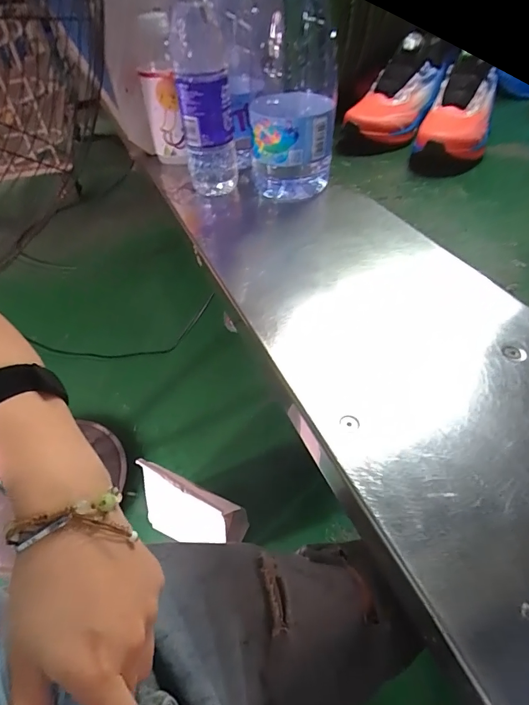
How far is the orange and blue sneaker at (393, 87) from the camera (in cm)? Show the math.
Edge pixels: (427, 32), (359, 155)
Actual span parallel to the image plane: about 24.6 cm
Span in the image = sqrt((427 - 359)^2 + (155 - 32)^2) = 141 px
Focal length: about 410 px
Distance = focal length * actual span / span in the image = 410 * 24.6 / 141 = 71.5 cm
